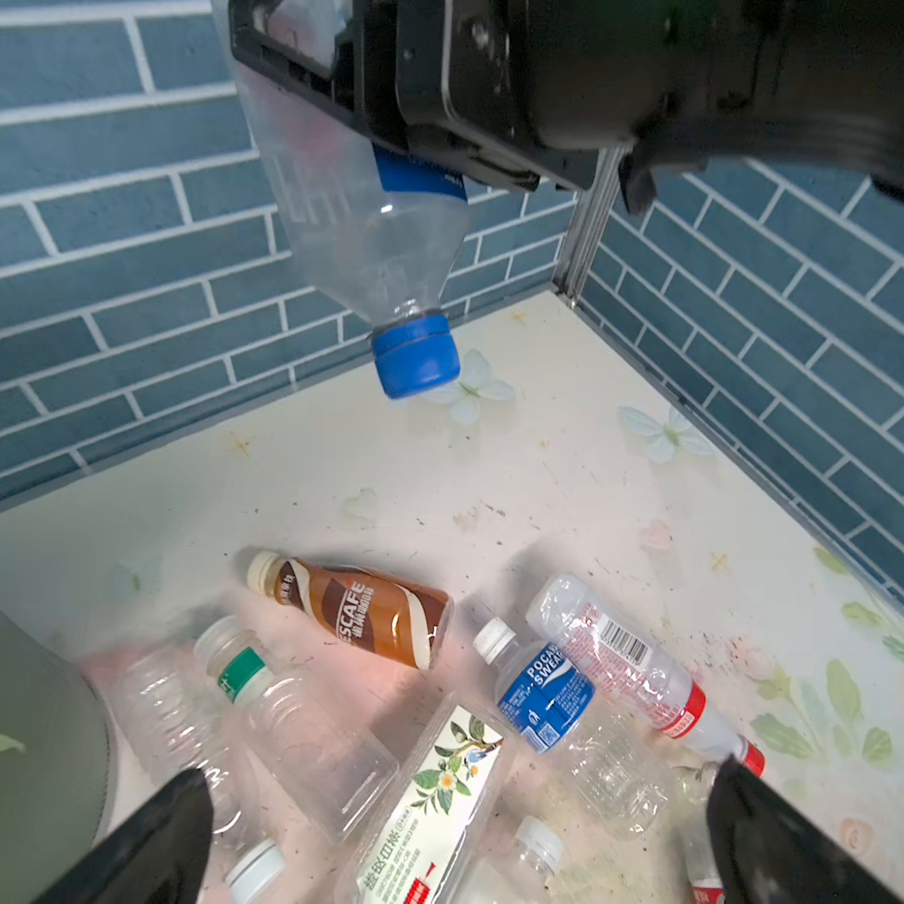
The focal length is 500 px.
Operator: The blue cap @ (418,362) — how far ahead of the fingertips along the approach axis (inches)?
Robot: 4 in
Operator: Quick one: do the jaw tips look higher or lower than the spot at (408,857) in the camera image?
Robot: higher
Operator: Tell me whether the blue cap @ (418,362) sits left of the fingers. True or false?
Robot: true
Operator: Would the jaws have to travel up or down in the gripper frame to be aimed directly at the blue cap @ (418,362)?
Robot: up
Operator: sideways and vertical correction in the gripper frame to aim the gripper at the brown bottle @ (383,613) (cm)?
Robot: left 5 cm, down 16 cm
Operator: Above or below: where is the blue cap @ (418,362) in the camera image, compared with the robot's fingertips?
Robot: above
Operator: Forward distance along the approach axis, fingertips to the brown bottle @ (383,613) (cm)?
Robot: 24 cm
